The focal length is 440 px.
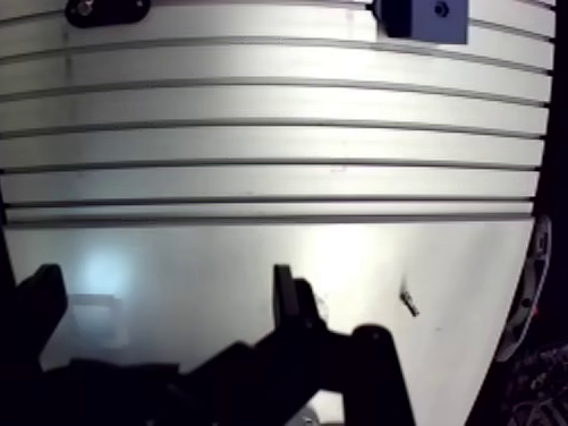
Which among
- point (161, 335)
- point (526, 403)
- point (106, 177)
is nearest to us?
point (106, 177)

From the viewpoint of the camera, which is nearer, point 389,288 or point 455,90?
point 455,90

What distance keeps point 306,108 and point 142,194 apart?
0.766 feet

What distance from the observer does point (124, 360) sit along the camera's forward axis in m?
0.607

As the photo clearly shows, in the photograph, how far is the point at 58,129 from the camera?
493mm

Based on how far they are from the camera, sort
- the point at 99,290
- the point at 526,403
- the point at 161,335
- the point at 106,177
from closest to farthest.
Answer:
the point at 106,177 < the point at 99,290 < the point at 161,335 < the point at 526,403

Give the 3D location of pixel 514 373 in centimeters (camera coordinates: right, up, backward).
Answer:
(125.7, -84.2, -198.7)

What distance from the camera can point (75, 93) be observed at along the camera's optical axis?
478mm

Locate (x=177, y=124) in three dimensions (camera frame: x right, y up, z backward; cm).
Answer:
(-12.9, 11.0, -51.4)

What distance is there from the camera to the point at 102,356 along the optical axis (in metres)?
0.601

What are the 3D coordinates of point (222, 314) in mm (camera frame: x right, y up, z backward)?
(-86, -144, -602)

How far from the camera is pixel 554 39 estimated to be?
20.88 inches

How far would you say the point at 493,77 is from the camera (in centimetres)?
53.5

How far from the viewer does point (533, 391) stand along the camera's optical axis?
1.950 metres

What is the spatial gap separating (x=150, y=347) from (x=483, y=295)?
0.534m

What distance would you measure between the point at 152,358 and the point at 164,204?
24.6cm

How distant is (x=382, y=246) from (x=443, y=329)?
0.205 metres

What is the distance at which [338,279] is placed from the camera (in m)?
0.606

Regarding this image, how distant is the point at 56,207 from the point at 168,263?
0.565ft

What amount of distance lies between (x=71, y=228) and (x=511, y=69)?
0.646m

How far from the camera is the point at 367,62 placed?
511 millimetres

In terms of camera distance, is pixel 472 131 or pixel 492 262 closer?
pixel 472 131

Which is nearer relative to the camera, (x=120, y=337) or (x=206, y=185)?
(x=206, y=185)
